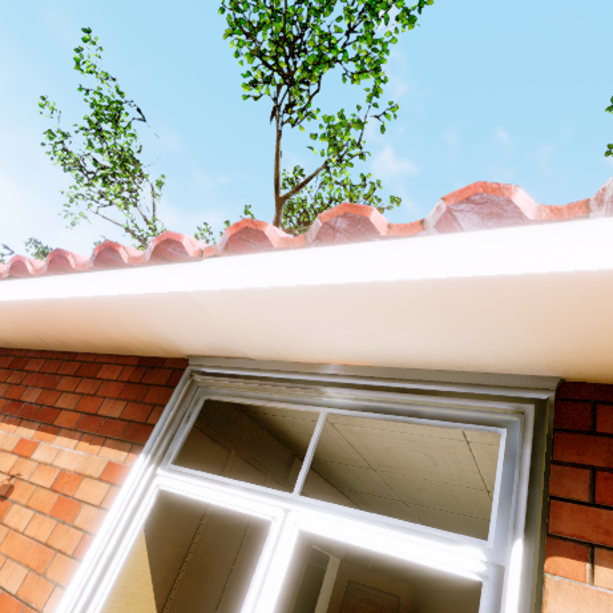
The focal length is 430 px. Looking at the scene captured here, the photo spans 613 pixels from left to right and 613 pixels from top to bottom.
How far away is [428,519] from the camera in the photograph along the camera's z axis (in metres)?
4.71

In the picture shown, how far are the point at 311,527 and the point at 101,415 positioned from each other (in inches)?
67.3

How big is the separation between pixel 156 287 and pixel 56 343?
1742 millimetres

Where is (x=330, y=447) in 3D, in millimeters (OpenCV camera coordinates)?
(216, 1251, 3622)

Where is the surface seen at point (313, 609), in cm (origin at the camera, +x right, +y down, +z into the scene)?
(15, 663, 861)

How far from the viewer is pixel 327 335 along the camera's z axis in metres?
1.90

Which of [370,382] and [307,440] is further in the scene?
[307,440]

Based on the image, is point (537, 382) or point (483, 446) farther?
point (483, 446)

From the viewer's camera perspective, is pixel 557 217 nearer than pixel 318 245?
Yes

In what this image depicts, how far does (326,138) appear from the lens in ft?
34.1

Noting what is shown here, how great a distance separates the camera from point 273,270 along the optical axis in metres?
1.80

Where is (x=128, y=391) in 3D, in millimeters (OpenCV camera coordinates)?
(-1145, 564, 2779)

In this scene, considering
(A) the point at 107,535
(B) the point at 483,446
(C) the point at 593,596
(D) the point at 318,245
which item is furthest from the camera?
(B) the point at 483,446

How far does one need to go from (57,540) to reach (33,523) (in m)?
0.28

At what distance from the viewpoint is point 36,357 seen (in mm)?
3639

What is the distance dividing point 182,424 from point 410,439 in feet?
4.98

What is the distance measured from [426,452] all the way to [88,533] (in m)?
2.16

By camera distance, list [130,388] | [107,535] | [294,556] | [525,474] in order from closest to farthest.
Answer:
[525,474] → [107,535] → [130,388] → [294,556]

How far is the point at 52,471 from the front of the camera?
261 centimetres

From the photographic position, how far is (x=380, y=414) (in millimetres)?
1891

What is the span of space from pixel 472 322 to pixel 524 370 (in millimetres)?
346

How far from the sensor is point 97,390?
2943 mm

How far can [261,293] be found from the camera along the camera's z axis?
5.92 feet
